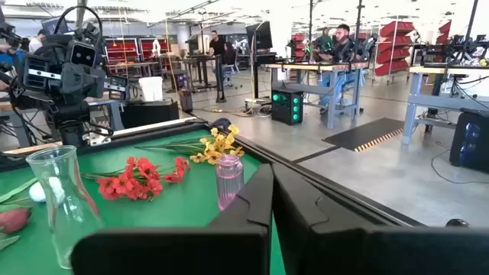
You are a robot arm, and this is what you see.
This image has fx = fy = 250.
how far to the red tulip bud from the fingertips
Measure in inches.
=> 17.5
